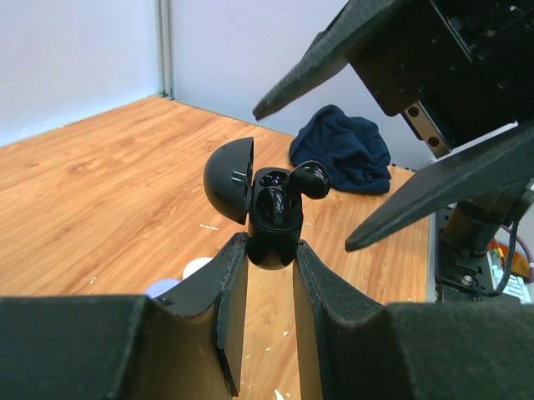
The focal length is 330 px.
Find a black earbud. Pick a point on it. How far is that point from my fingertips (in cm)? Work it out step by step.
Where the fingertips would meet: at (270, 243), depth ≈ 14.9 cm
Black earbud: at (309, 179), depth ≈ 12.6 cm
Forward = object depth − fingertip depth = 12.6 − 14.9 = -2.3 cm
Right of the fingertips ≈ 1.5 cm
Down from the fingertips ≈ -2.8 cm
Distance = √(forward² + right² + down²) = √((-2.3)² + 1.5² + (-2.8)²) = 3.9 cm
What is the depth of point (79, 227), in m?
0.419
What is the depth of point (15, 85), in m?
0.570
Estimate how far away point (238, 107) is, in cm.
88.2
